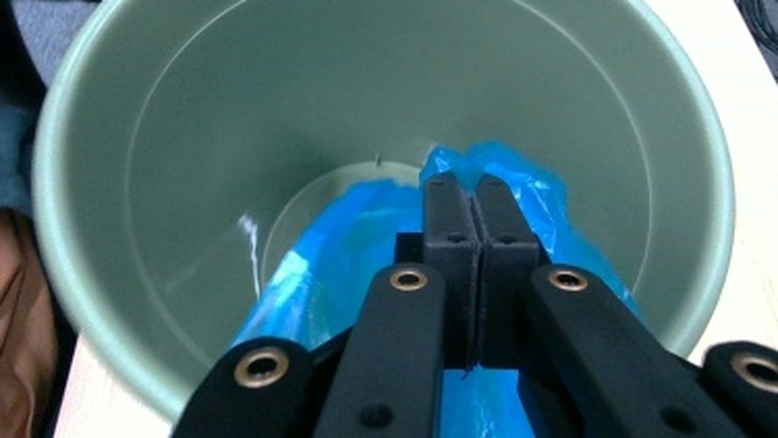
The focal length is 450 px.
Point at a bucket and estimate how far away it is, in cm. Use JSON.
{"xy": [281, 63], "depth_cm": 23.0}
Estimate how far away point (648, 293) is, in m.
0.142
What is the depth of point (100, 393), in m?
0.267
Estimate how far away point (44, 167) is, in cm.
12.1
